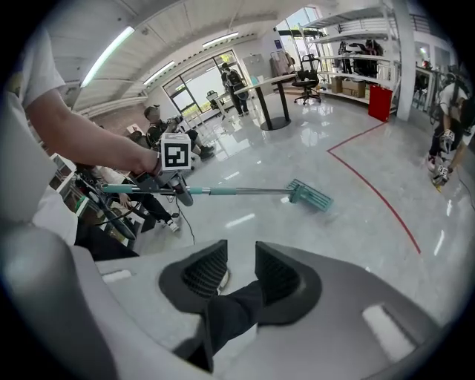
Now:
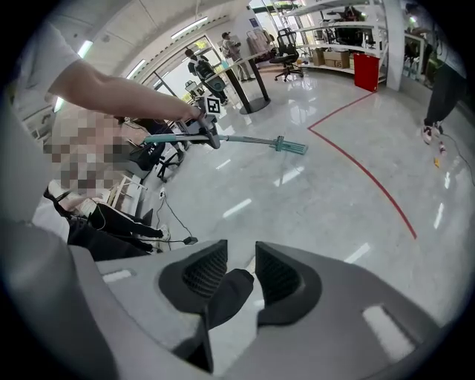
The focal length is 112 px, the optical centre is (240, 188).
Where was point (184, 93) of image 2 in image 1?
[204, 102]
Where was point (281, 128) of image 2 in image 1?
[302, 147]
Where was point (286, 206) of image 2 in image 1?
[306, 220]
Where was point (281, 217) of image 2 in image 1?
[302, 230]
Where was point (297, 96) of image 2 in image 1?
[316, 120]
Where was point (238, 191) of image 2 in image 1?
[258, 202]
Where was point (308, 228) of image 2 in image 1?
[327, 242]
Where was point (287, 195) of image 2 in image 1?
[308, 210]
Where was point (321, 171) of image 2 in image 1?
[339, 190]
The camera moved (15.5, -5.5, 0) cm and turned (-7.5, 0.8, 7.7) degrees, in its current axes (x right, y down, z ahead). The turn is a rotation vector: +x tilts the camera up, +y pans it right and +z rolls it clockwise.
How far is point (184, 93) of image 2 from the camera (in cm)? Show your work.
Match in image 1: (204, 102)
Lens distortion: too large to triangulate
Depth by eye ≈ 337.1 cm
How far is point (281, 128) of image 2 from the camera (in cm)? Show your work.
Match in image 1: (302, 147)
Lens distortion: too large to triangulate
Depth by eye ≈ 104.1 cm
